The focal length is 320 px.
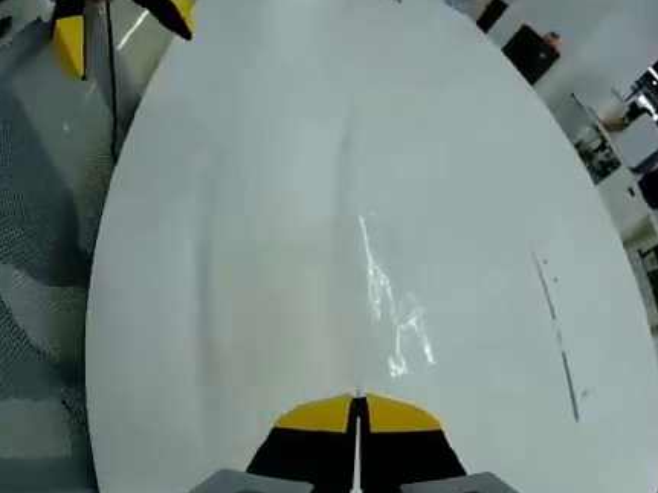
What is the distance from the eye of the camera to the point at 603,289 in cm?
51.0

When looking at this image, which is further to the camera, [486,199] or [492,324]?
[486,199]

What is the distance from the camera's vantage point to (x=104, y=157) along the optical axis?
0.271 m

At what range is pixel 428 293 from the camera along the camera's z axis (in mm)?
331

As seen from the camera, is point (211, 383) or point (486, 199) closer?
point (211, 383)

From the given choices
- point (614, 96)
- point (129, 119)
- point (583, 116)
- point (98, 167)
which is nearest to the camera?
point (98, 167)

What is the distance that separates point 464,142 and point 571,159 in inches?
23.37

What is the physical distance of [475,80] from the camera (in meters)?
0.711

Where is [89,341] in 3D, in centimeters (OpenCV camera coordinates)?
(-19.0, 7.4, 19.4)

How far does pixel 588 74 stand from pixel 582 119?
0.446 m

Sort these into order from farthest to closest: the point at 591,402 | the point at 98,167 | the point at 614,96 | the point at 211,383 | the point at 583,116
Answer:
the point at 583,116 → the point at 614,96 → the point at 591,402 → the point at 98,167 → the point at 211,383

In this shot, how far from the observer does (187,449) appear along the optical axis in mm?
188

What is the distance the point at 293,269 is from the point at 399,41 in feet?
2.105

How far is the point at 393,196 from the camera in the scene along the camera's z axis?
1.247 feet

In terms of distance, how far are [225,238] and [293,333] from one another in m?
0.103

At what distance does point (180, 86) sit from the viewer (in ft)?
1.117

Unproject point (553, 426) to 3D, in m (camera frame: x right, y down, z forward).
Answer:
(0.295, 0.248, 0.305)

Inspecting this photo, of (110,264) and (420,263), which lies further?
(420,263)

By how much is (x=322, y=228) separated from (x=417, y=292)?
0.391 feet

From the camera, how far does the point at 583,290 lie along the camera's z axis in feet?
1.537

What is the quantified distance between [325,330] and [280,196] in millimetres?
140

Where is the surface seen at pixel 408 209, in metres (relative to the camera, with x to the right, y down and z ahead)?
(0.095, -0.044, 0.379)

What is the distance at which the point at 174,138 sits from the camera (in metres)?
0.306
